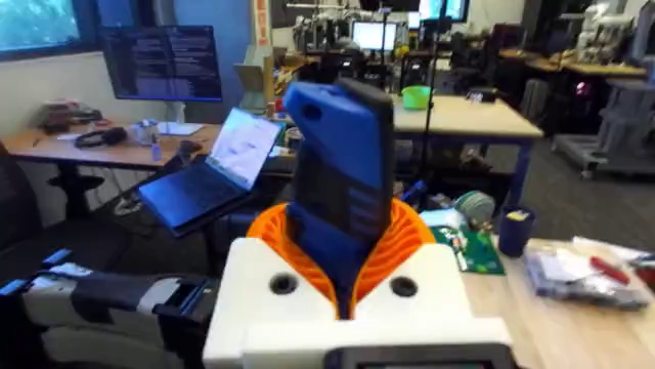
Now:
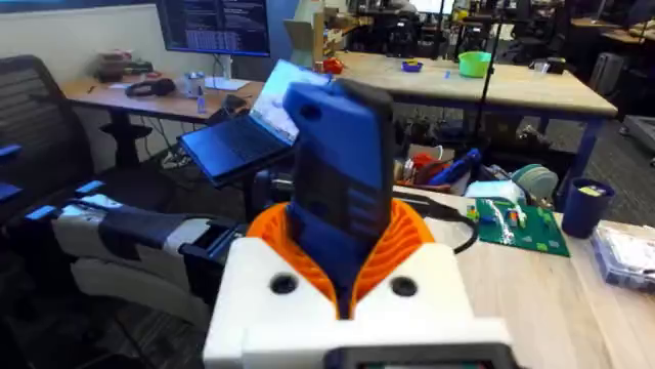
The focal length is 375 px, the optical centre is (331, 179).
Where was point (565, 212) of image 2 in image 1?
[499, 235]
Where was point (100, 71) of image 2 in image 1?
[45, 122]
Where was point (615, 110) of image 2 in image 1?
[542, 134]
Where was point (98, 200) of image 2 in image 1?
[68, 269]
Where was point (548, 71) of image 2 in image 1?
[481, 101]
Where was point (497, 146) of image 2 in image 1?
[445, 171]
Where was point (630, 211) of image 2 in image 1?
[568, 222]
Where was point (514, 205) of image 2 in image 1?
[457, 231]
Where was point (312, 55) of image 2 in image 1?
[264, 96]
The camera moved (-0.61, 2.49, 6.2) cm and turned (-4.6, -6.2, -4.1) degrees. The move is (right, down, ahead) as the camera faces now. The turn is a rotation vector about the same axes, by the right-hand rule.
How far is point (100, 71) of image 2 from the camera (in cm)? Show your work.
Same point in image 1: (45, 122)
Lens distortion: small
With the camera's turn undone = (45, 122) rotated by (4.6, 6.2, 4.1) degrees = (106, 78)
Parallax in y = 78 - 71 = 7 px, too small to triangulate
Estimated depth ≈ 210.9 cm
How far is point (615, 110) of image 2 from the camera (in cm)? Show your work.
Same point in image 1: (542, 134)
Lens distortion: small
With the camera's turn undone = (542, 134) rotated by (4.6, 6.2, 4.1) degrees = (606, 117)
Parallax in x = 606 - 615 = -9 px, too small to triangulate
Estimated depth ≈ 187.3 cm
